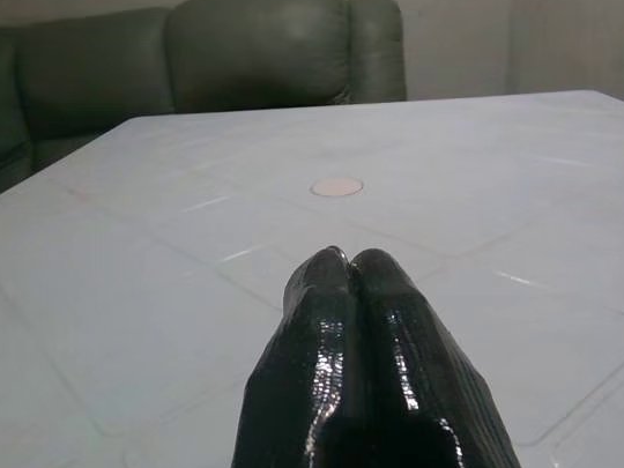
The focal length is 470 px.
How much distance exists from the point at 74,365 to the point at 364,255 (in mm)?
206

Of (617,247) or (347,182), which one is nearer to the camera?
(617,247)

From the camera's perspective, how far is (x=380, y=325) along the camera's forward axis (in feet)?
0.23

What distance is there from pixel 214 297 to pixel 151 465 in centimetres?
11.7

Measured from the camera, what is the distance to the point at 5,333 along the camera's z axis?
270 millimetres

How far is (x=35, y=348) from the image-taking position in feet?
0.84

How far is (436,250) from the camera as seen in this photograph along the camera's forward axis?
31.4 centimetres

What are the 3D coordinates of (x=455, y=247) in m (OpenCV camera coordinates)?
(0.096, 0.009, 0.315)

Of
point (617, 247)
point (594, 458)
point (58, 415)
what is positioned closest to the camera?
point (594, 458)

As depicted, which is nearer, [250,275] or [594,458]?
[594,458]

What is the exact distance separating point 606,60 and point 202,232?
1012 mm

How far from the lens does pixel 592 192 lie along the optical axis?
14.87 inches

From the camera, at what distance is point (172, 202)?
0.45 metres

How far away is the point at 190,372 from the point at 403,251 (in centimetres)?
16.1

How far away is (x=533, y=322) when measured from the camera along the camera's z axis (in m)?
0.24

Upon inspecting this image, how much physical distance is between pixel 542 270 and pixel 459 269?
4.7cm

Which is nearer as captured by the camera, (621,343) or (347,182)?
(621,343)

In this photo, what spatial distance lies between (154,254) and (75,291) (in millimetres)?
60

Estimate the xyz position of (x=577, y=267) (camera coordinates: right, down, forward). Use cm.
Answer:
(15.7, 2.0, 27.9)

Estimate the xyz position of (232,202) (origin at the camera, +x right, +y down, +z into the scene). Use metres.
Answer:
(-0.073, -0.029, 0.430)

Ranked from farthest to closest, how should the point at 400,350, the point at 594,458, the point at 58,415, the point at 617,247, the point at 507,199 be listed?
the point at 507,199 → the point at 617,247 → the point at 58,415 → the point at 594,458 → the point at 400,350

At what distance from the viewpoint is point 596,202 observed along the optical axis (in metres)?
0.36

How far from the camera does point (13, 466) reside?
18.5 centimetres
